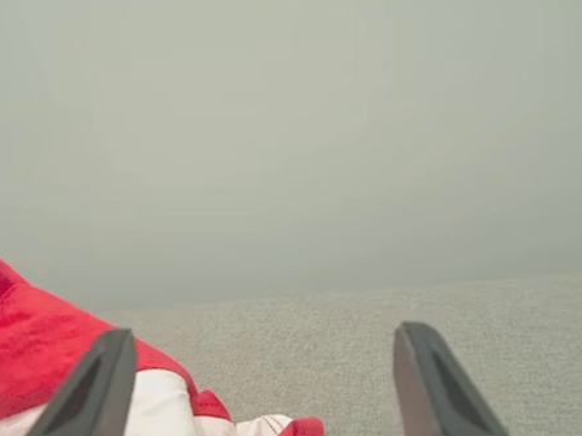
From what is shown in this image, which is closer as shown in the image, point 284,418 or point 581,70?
point 284,418

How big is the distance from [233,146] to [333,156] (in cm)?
11.8

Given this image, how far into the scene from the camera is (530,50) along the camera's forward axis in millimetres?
670

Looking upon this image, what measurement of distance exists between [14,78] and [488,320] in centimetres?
64.5

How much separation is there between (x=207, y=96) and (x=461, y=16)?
28.2 centimetres

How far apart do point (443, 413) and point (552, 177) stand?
0.68 m

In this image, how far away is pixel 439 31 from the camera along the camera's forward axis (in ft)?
2.23

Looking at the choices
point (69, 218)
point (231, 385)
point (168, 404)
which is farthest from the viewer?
point (69, 218)

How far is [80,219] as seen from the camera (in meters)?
0.84

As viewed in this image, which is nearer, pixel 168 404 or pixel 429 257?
pixel 168 404

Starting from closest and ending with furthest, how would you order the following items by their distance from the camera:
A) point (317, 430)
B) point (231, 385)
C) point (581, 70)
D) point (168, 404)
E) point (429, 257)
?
point (168, 404), point (317, 430), point (231, 385), point (581, 70), point (429, 257)

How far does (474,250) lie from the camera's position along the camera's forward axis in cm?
75.3

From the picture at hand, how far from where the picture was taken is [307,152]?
2.463 ft

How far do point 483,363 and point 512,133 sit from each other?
403 mm

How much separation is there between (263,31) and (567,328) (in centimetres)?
46.6

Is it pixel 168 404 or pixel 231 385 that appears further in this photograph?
pixel 231 385

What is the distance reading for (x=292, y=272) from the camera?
31.84 inches

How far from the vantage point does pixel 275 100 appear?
73.7cm

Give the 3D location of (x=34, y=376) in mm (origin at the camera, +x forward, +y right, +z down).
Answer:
(272, -113, 70)

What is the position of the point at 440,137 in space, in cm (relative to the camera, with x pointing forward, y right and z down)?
(71.5, 15.9, -8.4)

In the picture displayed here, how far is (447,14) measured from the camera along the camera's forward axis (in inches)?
26.53

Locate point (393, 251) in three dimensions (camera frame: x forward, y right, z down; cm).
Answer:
(77.1, 12.1, 4.2)

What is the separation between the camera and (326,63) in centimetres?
71.3
